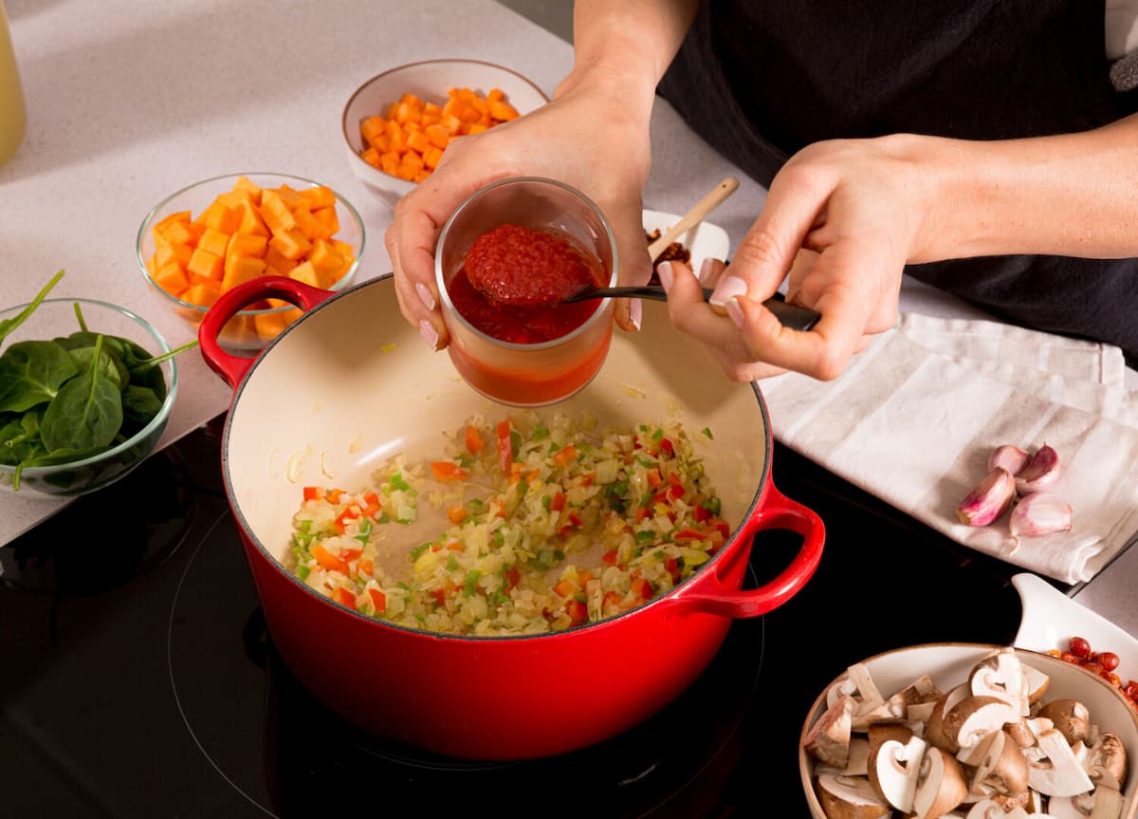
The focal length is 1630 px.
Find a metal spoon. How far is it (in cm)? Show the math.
Position in the image: (658, 294)
Edges: (569, 296), (819, 317)
Apparent span = sqrt((819 - 569)^2 + (317 - 296)^2) = 251 px
True span: about 9.9 cm
Distance from the camera = focal length * true span / apparent span = 1630 * 9.9 / 251 = 64.3 cm
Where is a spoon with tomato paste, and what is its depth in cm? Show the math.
Position in the image: (567, 276)
Edges: (468, 259), (819, 317)
Apparent span = sqrt((819 - 468)^2 + (317 - 259)^2) = 356 px
True span: about 15.0 cm
Distance from the camera = focal length * true span / apparent span = 1630 * 15.0 / 356 = 68.7 cm
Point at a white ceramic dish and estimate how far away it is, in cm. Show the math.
Position in the image: (429, 91)
Edges: (345, 141), (508, 68)
Apparent span = sqrt((508 - 345)^2 + (141 - 68)^2) = 179 px
True span: about 10.6 cm
Distance from the camera = focal length * true span / apparent span = 1630 * 10.6 / 179 = 96.5 cm
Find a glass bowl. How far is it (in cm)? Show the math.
Position in the image: (256, 318)
Edges: (137, 263), (360, 254)
Apparent span = sqrt((360 - 137)^2 + (263 - 254)^2) = 223 px
True span: about 11.8 cm
Distance from the camera = focal length * true span / apparent span = 1630 * 11.8 / 223 = 86.3 cm
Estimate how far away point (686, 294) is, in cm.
64.5
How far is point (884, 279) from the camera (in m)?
0.657
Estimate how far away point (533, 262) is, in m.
0.683
